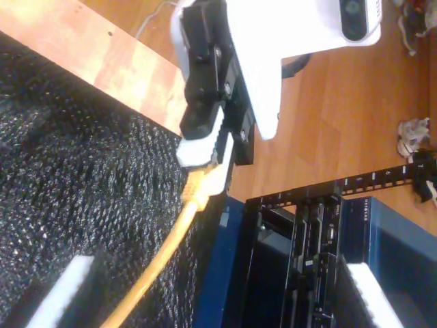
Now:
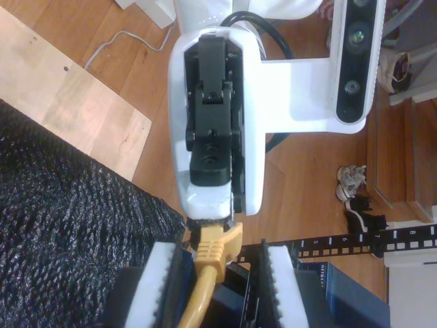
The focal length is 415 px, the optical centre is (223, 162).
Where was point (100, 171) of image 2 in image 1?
[148, 124]
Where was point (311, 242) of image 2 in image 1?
[354, 179]
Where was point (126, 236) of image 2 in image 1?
[176, 183]
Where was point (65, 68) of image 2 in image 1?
[110, 33]
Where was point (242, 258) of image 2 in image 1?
[289, 202]
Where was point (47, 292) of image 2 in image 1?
[109, 232]
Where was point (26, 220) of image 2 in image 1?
[85, 169]
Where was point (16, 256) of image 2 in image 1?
[79, 201]
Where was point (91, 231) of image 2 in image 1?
[144, 178]
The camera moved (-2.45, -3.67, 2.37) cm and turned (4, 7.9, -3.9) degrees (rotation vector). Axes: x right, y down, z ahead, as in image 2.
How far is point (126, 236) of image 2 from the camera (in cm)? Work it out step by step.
Match in image 1: (176, 183)
Lens distortion: small
With the camera's turn undone = (176, 183) rotated by (-4, -7.9, 3.9) degrees = (114, 208)
Disparity in y = 208 - 236 = -28 px
Pixels from centre = 208 - 162 = 46 px
Depth = (focal length · move down - pixels from centre · move ahead) / disparity = (415 · (-3.67) - 46 · 2.37) / (-28) = (-1523.05 - 109.02) / (-28) = -1632.07 / (-28) = 58.3 cm
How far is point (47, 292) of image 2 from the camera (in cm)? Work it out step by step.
Match in image 1: (109, 232)
Lens distortion: small
With the camera's turn undone = (109, 232) rotated by (-4, -7.9, 3.9) degrees = (37, 256)
Disparity in y = 256 - 292 = -36 px
Pixels from centre = 256 - 162 = 94 px
Depth = (focal length · move down - pixels from centre · move ahead) / disparity = (415 · (-3.67) - 94 · 2.37) / (-36) = (-1523.05 - 222.78) / (-36) = -1745.83 / (-36) = 48.5 cm
